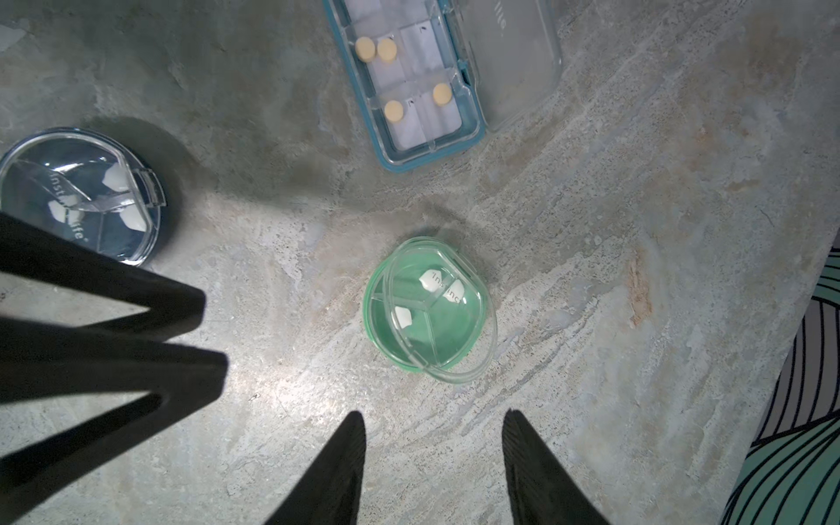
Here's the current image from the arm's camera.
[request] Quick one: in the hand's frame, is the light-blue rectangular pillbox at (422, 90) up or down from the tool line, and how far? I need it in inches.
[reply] 3.7 in up
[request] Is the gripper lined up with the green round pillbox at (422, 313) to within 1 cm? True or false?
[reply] False
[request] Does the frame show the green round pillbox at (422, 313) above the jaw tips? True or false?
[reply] True
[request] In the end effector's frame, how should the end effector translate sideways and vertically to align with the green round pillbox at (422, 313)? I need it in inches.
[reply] 0.1 in to the left, 0.9 in down
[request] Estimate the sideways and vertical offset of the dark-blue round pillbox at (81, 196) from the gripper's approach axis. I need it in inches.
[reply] 7.3 in to the left, 1.8 in up
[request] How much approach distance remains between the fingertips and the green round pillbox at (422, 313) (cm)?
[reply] 9.0 cm
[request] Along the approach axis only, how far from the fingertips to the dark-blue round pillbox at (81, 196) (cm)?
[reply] 8.9 cm
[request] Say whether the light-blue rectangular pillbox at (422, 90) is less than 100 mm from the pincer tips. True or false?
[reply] False
